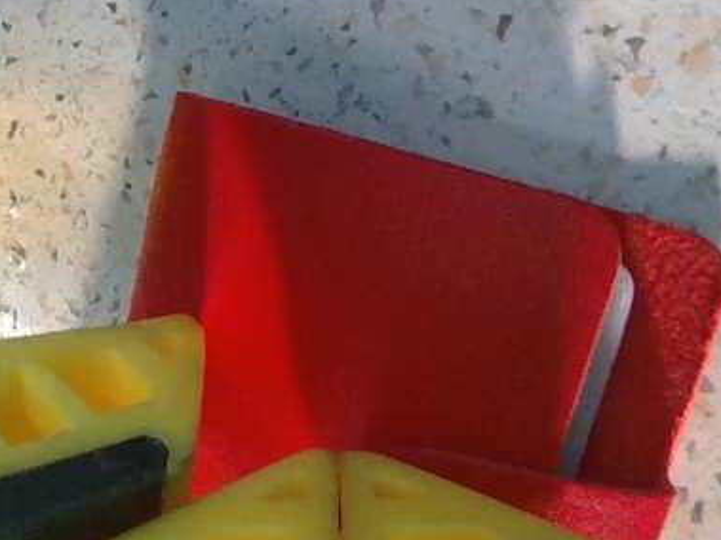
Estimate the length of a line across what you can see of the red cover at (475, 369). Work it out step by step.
True size ≈ 8.1 cm
Opposite edges: (137, 278), (681, 425)
Size in the image = sqrt((681 - 137)^2 + (425 - 278)^2) = 564 px
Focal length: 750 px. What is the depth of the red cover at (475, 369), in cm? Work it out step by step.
Distance from the camera = focal length * true size / size in the image = 750 * 8.1 / 564 = 10.8 cm
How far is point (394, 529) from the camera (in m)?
0.071
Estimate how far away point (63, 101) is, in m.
0.147
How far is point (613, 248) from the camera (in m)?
0.090
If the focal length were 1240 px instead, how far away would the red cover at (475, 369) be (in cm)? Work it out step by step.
Distance from the camera = focal length * true size / size in the image = 1240 * 8.1 / 564 = 17.8 cm
